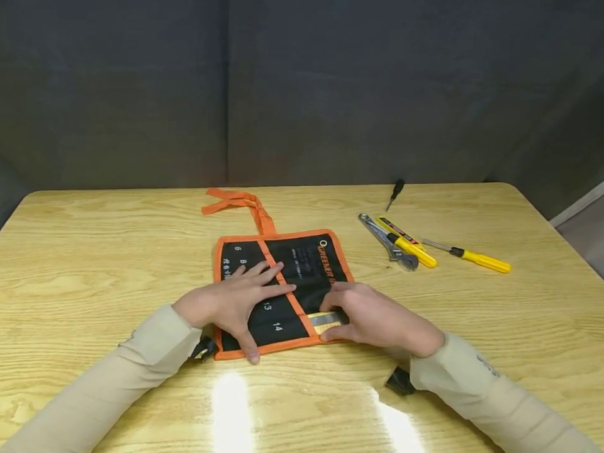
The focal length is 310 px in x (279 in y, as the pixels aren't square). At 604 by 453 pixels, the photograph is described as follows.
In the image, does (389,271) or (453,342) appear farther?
(389,271)

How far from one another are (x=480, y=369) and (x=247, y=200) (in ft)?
1.43

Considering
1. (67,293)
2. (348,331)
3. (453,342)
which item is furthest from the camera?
(67,293)

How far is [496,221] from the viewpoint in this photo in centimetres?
61.5

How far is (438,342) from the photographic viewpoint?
32.7cm

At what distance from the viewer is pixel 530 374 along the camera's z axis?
16.31 inches

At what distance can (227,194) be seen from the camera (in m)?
0.59

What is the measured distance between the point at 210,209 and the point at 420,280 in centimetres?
38.1

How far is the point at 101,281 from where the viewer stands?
448 mm

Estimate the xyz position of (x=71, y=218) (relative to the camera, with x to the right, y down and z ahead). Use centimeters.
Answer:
(-42.1, -1.7, 53.1)

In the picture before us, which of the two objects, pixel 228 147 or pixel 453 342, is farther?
pixel 228 147

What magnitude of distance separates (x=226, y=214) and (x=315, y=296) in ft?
0.77

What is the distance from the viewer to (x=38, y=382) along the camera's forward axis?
0.35 m

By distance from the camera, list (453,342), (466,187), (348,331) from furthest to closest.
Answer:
(466,187) > (348,331) > (453,342)

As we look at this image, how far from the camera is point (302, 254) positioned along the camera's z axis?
509mm

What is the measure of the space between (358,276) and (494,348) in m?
0.20

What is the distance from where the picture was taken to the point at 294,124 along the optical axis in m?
0.47

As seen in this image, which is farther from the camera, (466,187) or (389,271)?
(466,187)

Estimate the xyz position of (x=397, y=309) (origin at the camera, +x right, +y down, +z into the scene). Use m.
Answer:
(0.105, 0.103, 0.353)

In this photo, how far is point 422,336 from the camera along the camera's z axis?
329mm

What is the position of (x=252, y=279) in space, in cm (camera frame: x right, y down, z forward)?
(-6.7, 8.0, 41.3)

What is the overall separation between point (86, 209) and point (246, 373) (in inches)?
17.37

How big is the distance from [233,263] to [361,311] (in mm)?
220
